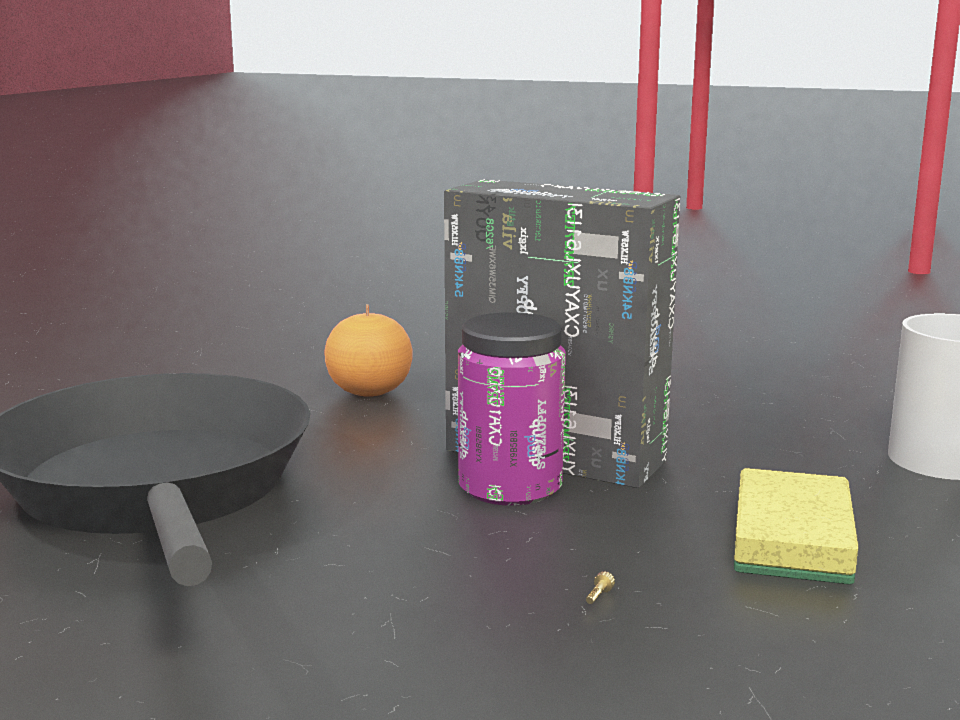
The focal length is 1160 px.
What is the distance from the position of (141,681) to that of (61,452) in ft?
1.148

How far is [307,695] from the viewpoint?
608 mm

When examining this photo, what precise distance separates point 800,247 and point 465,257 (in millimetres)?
957

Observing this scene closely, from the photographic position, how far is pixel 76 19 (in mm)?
4663

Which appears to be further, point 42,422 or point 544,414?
point 42,422

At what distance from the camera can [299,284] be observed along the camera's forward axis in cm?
147.9

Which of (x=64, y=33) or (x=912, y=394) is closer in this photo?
(x=912, y=394)

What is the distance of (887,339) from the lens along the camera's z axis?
1245mm

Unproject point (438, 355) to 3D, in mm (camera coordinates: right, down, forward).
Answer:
(-42, -5, 1186)

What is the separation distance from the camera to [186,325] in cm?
129.3

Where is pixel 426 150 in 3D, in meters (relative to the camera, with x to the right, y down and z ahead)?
(-0.128, -0.501, 2.784)

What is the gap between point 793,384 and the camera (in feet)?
3.605

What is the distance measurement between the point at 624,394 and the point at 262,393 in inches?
11.95

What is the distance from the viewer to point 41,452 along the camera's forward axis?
90.3 cm

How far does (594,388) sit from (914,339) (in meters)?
0.247

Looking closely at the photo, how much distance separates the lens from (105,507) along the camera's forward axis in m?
0.769

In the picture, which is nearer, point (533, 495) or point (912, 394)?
point (533, 495)
